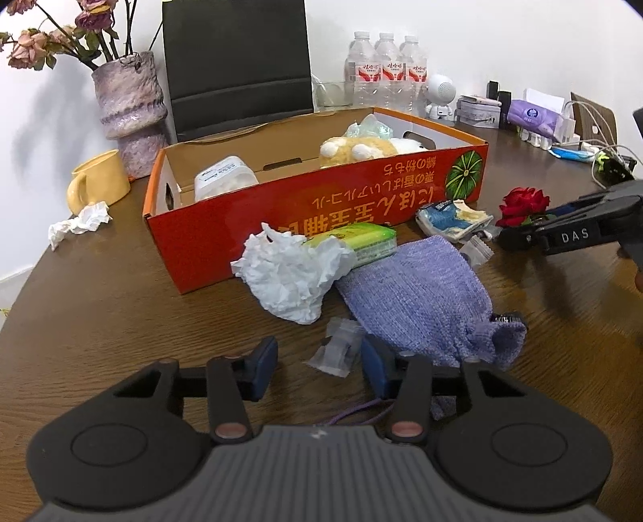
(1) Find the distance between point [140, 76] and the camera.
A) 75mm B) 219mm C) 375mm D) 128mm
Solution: C
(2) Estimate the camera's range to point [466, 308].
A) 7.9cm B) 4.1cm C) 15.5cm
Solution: C
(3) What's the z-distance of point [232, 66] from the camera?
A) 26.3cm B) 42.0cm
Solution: B
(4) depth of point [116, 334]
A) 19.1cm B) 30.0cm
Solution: A
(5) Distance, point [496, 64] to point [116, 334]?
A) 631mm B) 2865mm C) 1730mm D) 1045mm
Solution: D
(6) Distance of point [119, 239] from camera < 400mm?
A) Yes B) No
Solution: A
